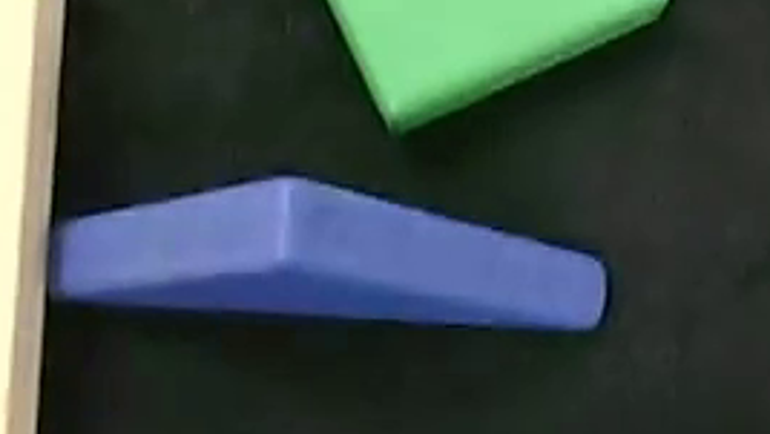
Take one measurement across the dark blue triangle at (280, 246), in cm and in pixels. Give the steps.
Physical size ≈ 6.4 cm
Edges: (54, 234), (605, 265)
Size in pixels = √((605 − 54)² + (265 − 234)²) = 552 px
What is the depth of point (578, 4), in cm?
15.1
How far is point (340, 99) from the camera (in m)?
0.159
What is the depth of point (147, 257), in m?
0.139
